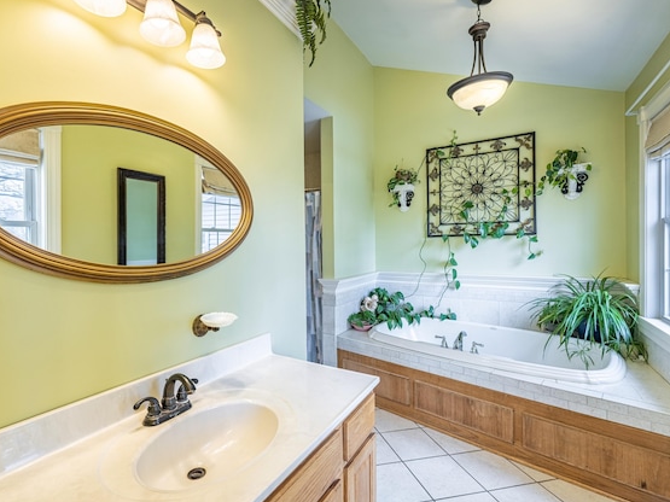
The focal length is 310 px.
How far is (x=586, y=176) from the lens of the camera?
2.69 meters

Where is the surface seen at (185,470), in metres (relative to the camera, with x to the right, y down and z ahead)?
(-0.47, 0.68, 0.95)

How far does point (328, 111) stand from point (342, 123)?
23 centimetres

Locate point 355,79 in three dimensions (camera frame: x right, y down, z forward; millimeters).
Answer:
(190, -1679, 3022)

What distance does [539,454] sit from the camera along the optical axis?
1.98 metres

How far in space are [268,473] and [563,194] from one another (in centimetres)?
312

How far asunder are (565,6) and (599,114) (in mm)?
1209

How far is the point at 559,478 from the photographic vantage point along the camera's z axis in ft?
6.26

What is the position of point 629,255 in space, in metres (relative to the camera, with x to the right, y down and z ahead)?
(2.34, 0.03, 2.57)

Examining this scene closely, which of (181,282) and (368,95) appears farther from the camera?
(368,95)

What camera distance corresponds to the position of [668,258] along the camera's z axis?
7.02 feet

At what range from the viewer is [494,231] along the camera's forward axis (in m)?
2.96

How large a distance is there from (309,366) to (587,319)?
222 cm

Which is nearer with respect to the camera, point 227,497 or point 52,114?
point 227,497

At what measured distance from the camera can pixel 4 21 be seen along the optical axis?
75cm

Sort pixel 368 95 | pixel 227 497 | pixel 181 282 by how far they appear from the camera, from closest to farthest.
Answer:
1. pixel 227 497
2. pixel 181 282
3. pixel 368 95

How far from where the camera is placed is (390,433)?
2346 mm

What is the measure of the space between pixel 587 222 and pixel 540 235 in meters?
0.35

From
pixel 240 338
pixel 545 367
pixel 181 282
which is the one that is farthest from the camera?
pixel 545 367

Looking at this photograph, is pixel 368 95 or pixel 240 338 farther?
pixel 368 95

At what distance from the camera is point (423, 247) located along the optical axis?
10.8ft

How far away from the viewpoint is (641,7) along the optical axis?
69.8 inches

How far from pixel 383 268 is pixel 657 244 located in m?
2.11
